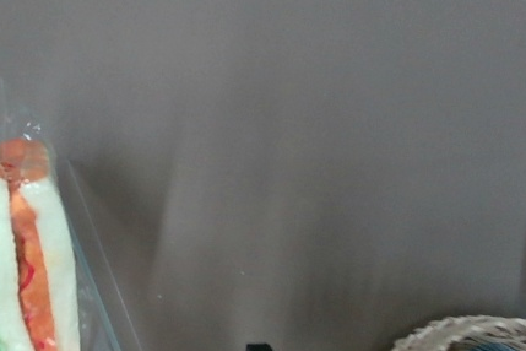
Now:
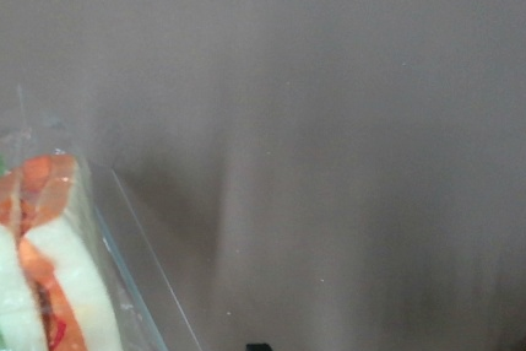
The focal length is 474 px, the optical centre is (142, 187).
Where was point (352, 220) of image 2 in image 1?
[271, 222]
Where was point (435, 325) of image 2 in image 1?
[331, 317]
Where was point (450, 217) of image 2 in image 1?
[351, 227]
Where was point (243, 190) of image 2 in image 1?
[182, 189]
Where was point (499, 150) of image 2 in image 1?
[393, 174]
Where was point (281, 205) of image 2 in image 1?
[213, 204]
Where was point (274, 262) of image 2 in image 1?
[202, 253]
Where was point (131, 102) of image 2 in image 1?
[91, 101]
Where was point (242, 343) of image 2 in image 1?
[169, 322]
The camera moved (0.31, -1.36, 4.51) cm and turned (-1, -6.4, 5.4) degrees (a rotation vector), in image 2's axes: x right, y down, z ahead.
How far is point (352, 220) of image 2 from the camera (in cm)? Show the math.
Match in image 1: (271, 222)
Lens distortion: small
With the camera's turn undone = (271, 222) rotated by (1, 6.4, -5.4) degrees = (332, 200)
Disparity in x = 332 - 352 = -20 px
Pixels from centre = 332 - 142 = 190 px
Depth = (focal length * move right - pixels from centre * move ahead) / disparity = (474 * 0.31 - 190 * 4.51) / (-20) = (146.94 - 856.9) / (-20) = -709.96 / (-20) = 35.5 cm
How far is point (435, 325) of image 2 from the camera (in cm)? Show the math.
Match in image 1: (331, 317)
Lens distortion: small
With the camera's turn undone = (331, 317) rotated by (1, 6.4, -5.4) degrees = (406, 293)
Disparity in y = 293 - 325 = -32 px
Pixels from centre = 293 - 187 = 106 px
Depth = (focal length * move down - pixels from centre * move ahead) / disparity = (474 * (-1.36) - 106 * 4.51) / (-32) = (-644.64 - 478.06) / (-32) = -1122.7 / (-32) = 35.1 cm
